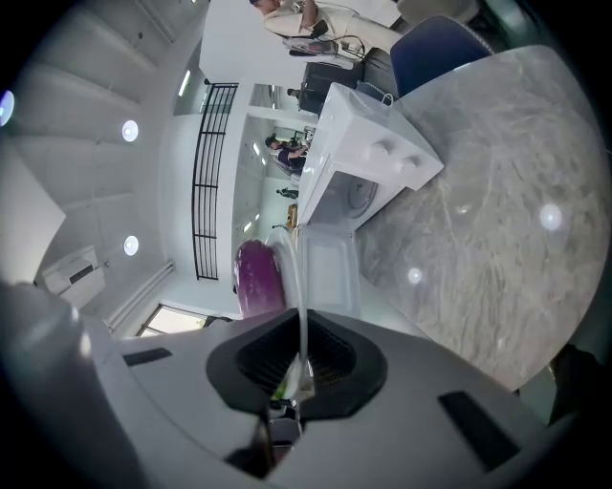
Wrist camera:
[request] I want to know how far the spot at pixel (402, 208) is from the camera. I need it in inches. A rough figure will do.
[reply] The camera is 15 inches from the spot at pixel (402, 208).
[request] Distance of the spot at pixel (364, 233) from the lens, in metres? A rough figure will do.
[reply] I'd say 0.55 metres.
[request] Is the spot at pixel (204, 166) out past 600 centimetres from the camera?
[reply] Nope
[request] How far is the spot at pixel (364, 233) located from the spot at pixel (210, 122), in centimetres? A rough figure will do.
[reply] Approximately 482 centimetres.
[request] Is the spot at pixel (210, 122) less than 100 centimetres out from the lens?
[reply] Nope
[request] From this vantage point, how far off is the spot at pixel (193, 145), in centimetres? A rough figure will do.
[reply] Looks like 295 centimetres.
